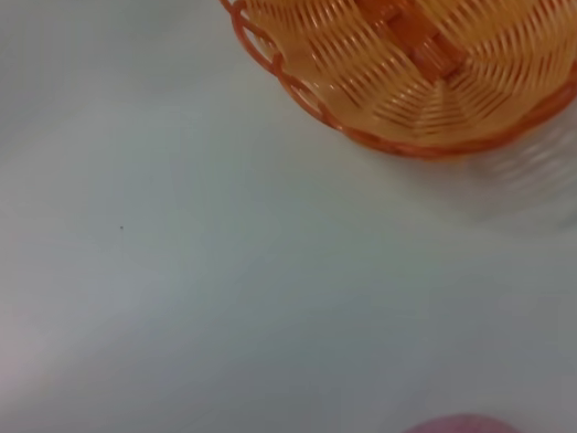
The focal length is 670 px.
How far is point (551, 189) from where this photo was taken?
30.4 centimetres

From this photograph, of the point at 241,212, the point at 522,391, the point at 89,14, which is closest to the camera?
the point at 522,391

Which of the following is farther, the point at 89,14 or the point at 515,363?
the point at 89,14

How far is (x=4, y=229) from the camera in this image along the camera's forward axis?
37.1 centimetres

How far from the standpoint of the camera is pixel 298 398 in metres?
0.297

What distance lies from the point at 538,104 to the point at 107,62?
0.242 m

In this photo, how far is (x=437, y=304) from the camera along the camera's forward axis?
297mm

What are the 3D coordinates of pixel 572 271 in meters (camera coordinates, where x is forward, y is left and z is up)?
(0.288, -0.123, -0.024)

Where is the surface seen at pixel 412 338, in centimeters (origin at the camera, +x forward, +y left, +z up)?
(29.4, -5.5, -5.4)

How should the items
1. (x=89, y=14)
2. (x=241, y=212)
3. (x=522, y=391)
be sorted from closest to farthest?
(x=522, y=391) → (x=241, y=212) → (x=89, y=14)

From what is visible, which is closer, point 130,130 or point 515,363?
point 515,363

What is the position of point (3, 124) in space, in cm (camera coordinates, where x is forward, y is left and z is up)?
(40.1, 16.7, 5.4)

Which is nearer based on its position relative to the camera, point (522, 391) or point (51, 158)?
point (522, 391)

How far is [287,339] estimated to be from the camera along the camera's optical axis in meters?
0.308

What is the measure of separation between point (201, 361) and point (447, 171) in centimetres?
14.7

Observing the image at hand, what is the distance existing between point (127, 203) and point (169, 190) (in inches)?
0.94

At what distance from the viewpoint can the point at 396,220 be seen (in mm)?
316

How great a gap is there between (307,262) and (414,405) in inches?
3.22

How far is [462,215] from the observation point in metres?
0.309

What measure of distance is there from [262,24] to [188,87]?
0.178ft

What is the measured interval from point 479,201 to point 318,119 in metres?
0.091

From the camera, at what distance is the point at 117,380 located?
0.321 meters

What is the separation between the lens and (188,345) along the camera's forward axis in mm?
319
